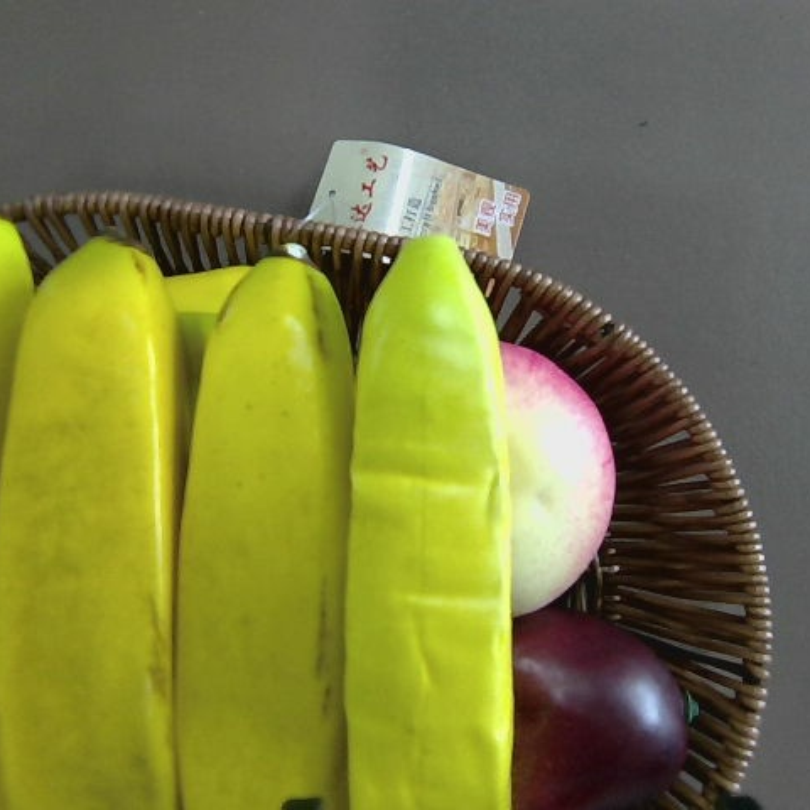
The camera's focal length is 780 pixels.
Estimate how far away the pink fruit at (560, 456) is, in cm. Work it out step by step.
True size ≈ 6.0 cm
Endpoints: (556, 364), (566, 588)
Apparent size = √((566 - 556)² + (588 - 364)²) = 224 px
Depth = focal length · true size / apparent size = 780 · 6.0 / 224 = 20.9 cm
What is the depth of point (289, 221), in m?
0.233
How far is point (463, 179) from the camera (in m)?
0.271
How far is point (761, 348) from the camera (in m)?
0.270
